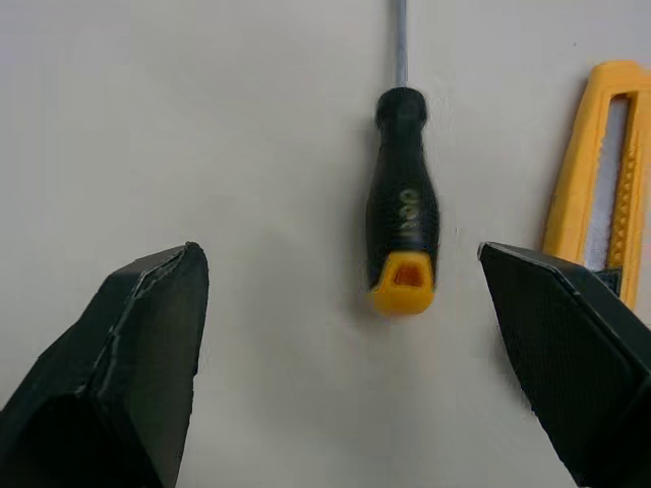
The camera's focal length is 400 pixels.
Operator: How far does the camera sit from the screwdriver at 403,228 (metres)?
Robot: 0.128 m
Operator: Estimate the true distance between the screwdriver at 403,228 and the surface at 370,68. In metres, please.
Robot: 0.081 m
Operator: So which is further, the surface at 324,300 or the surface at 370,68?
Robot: the surface at 370,68
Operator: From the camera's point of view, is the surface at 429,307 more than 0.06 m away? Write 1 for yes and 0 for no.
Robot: 1
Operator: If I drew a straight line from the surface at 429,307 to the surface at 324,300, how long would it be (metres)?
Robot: 0.036 m
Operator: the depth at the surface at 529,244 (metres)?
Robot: 0.142 m
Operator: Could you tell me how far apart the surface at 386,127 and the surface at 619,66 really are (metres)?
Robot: 0.100 m
